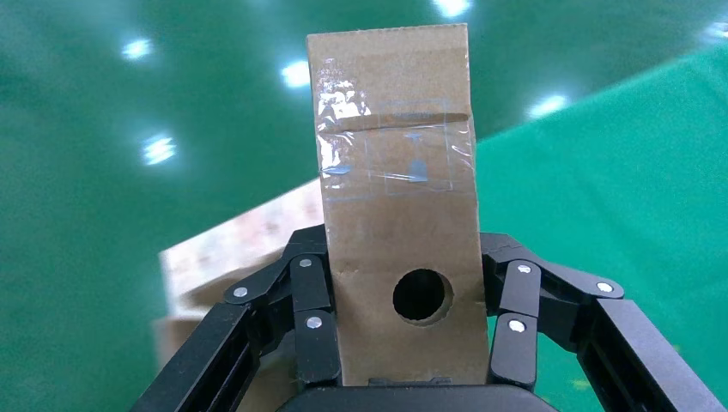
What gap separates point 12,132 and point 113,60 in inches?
10.73

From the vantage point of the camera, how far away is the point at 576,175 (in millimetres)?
562

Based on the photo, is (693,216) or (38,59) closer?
(693,216)

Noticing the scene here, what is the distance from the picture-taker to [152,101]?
2.481ft

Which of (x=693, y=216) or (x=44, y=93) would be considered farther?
(x=44, y=93)

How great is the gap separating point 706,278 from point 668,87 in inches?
11.31

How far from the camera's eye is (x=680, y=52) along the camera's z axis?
0.571 meters

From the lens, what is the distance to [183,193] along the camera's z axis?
0.693 meters

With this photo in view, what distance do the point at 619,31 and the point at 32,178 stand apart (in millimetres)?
1143

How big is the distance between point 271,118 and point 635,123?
600 mm

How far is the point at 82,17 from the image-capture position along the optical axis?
850 millimetres

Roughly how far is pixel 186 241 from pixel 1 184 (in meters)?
0.473

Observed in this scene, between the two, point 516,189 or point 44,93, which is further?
point 44,93

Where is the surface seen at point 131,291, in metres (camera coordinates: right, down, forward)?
(-0.421, 0.146, 0.669)

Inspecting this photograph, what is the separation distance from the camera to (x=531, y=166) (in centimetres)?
57.9

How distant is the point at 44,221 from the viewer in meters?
0.740

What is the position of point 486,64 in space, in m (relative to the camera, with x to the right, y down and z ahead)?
(0.207, -0.248, 0.633)

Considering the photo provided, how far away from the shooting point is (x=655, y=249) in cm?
51.8

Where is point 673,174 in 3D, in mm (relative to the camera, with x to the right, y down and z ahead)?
(446, -52, 535)

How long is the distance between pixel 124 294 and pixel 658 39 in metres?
0.994

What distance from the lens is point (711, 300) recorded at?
49.0 cm
